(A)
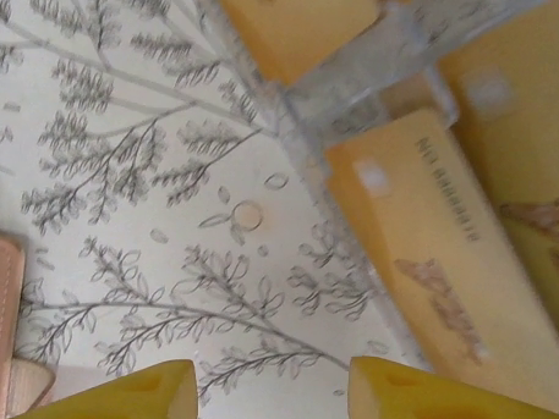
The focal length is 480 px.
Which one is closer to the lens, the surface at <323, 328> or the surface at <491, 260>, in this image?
The surface at <491, 260>
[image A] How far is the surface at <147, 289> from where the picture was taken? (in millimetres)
Approximately 149 mm
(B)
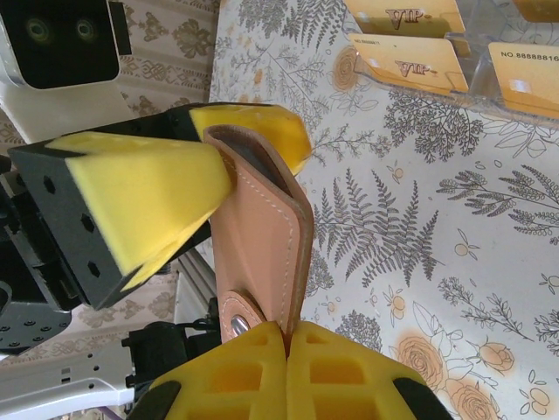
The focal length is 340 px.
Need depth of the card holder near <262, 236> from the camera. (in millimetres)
Approximately 88 mm
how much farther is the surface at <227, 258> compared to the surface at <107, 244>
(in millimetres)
Approximately 23 mm
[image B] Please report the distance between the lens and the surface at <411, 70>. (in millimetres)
Approximately 226 mm
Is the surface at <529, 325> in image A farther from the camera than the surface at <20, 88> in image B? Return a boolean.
False
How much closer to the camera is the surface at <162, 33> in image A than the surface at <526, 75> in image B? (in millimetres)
25 mm
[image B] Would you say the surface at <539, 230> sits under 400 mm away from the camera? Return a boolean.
True
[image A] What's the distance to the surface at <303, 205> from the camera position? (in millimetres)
Approximately 145 mm
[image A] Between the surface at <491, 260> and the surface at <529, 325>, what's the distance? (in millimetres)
Approximately 17 mm
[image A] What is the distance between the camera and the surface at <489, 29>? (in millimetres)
Approximately 86 mm
